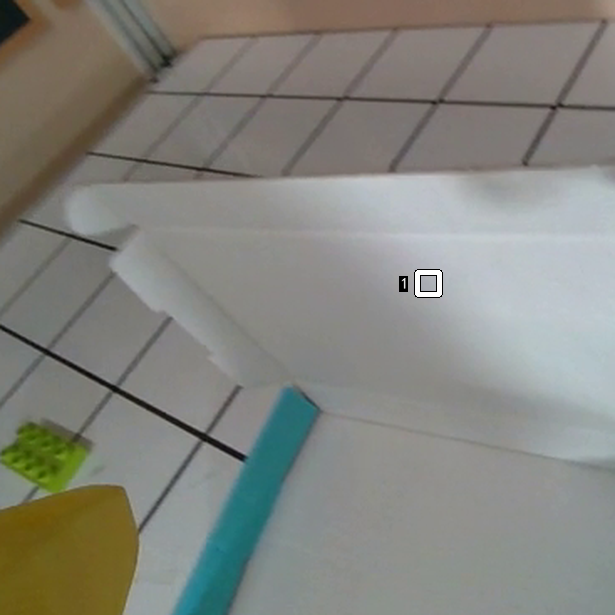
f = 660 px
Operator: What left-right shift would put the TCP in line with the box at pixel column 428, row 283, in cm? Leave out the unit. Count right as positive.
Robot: 0.9
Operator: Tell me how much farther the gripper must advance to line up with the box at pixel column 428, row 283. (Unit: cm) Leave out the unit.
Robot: 12.6
